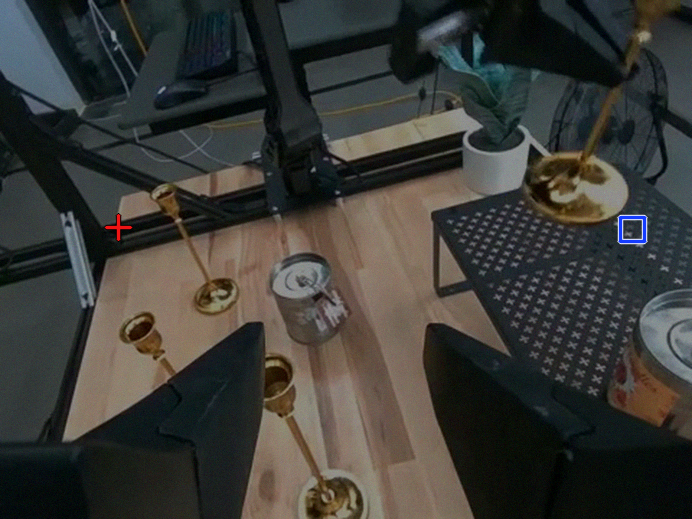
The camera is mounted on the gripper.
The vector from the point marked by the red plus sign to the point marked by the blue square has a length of 759 millimetres.
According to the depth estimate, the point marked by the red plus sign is 803 millimetres from the camera.
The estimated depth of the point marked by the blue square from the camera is 469 millimetres.
